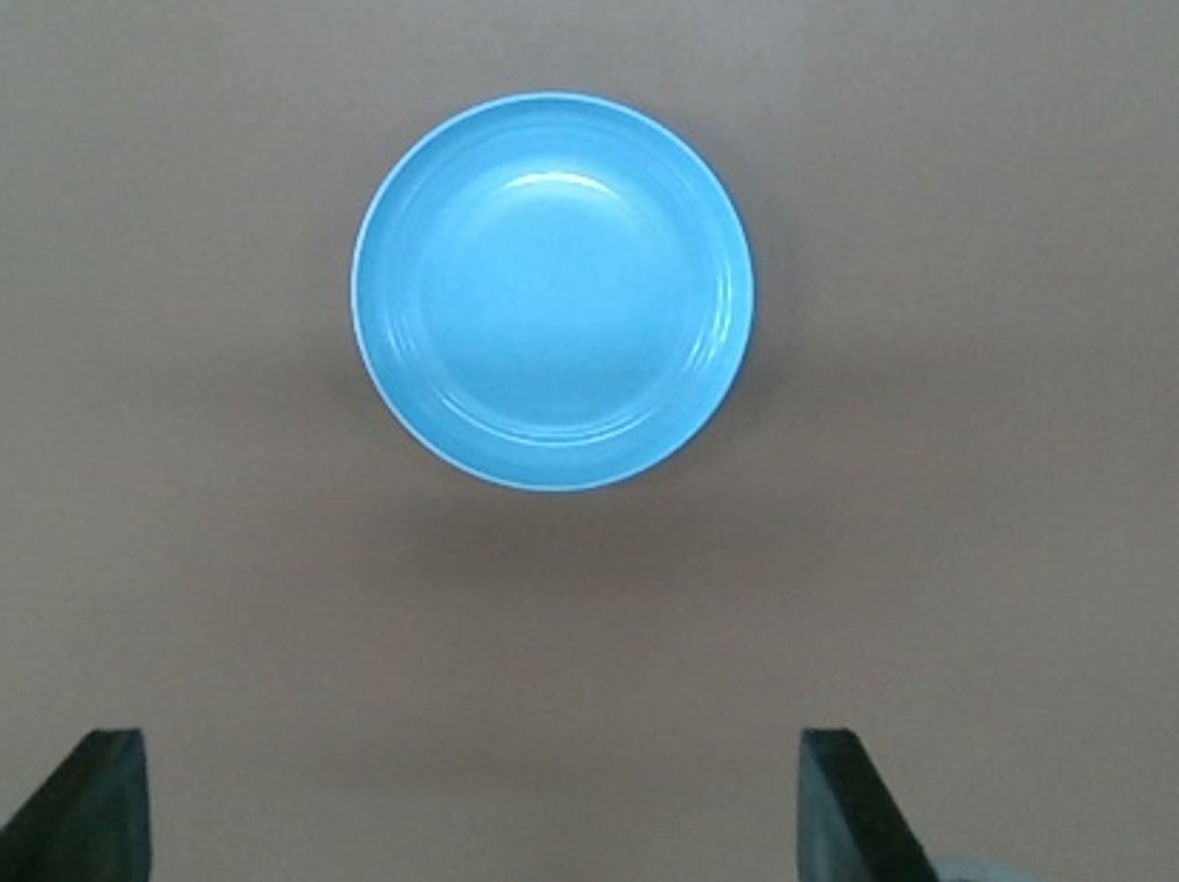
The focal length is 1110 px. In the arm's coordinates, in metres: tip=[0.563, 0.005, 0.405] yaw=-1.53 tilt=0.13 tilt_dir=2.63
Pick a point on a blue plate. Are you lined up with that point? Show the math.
Blue plate: at (552, 266)
Where the gripper would land: (580, 298)
Error right in the image ≈ -0.014 m
Error up in the image ≈ 0.016 m
Image right, in the arm's axes = (cos(yaw), sin(yaw)) = (cos(-1.53), sin(-1.53)) = (0.041, -0.999)
Image up, in the arm's axes = (-sin(yaw), cos(yaw)) = (0.999, 0.041)
Move = error right × image right + error up × image up = -0.014 × (0.041, -0.999) + 0.016 × (0.999, 0.041) = (0.015, 0.015) m
Goal = tip + move = (0.563, 0.005) + (0.015, 0.015) = (0.578, 0.020) m
Length of the move = √(0.015² + 0.015²) = 0.021 m
Lined up (within 0.02 m)? 0.021 ≥ 0.02, so no
